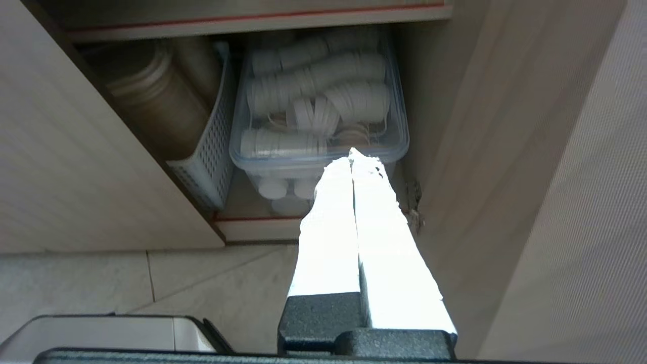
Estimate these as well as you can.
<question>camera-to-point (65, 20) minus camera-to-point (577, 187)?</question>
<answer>about 9.1 in</answer>
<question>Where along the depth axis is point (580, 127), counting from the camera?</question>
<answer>about 7.3 in</answer>
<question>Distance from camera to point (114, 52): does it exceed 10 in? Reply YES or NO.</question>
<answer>YES</answer>
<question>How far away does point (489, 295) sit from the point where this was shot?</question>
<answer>about 13.3 in</answer>
